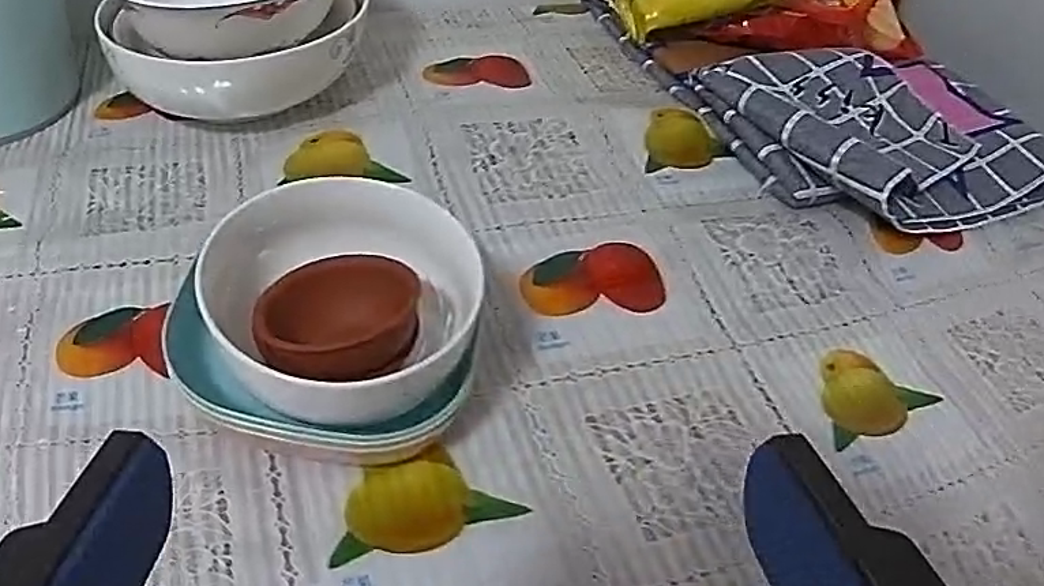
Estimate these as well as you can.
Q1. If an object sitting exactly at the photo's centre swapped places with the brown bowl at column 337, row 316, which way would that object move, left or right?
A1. Left.

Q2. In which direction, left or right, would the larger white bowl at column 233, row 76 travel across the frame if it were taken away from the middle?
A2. Left.

